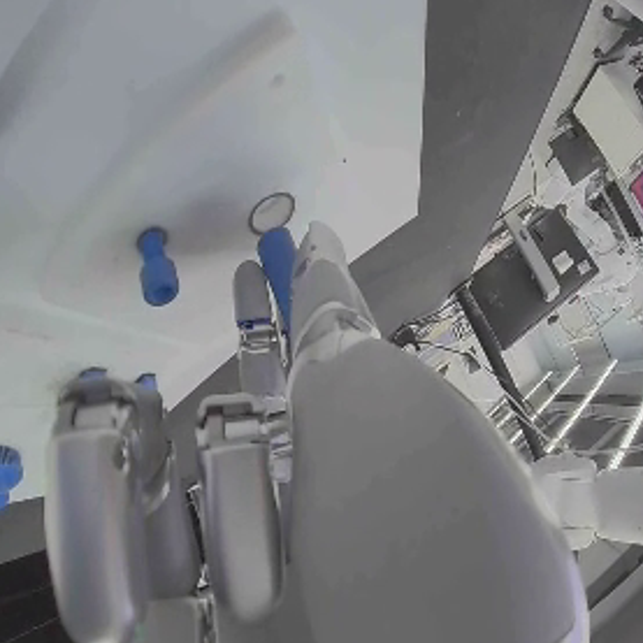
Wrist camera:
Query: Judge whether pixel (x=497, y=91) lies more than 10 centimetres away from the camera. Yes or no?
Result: yes
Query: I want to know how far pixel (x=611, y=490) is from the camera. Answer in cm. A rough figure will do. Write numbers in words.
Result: twenty-eight centimetres
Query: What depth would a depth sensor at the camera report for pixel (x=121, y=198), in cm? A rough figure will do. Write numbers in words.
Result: nine centimetres
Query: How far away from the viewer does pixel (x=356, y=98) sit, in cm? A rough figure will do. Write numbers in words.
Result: eleven centimetres
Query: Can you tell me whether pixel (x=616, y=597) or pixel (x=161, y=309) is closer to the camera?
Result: pixel (x=161, y=309)
